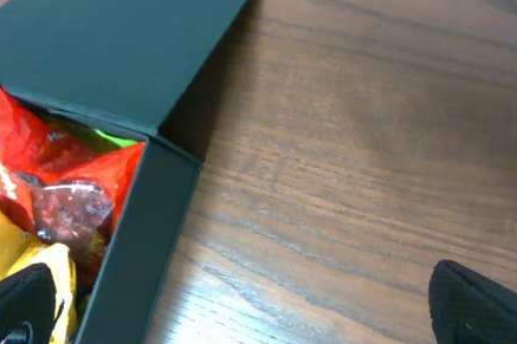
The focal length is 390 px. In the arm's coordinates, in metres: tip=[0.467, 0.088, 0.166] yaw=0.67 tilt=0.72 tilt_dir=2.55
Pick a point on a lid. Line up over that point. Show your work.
Lid: at (94, 46)
Spot straight below the gripper: (303, 267)
Error right in the image ≈ -0.135 m
Error up in the image ≈ 0.148 m
Image right, in the arm's axes = (cos(yaw), sin(yaw)) = (cos(0.67), sin(0.67)) = (0.784, 0.621)
Image up, in the arm's axes = (-sin(yaw), cos(yaw)) = (-0.621, 0.784)
Move = error right × image right + error up × image up = -0.135 × (0.784, 0.621) + 0.148 × (-0.621, 0.784) = (-0.198, 0.032) m
New position = tip + move = (0.467, 0.088) + (-0.198, 0.032) = (0.269, 0.120) m
Distance to move = √((-0.198)² + 0.032²) = 0.201 m
Lined up before moving (within 0.02 m)? 0.201 ≥ 0.02, so no
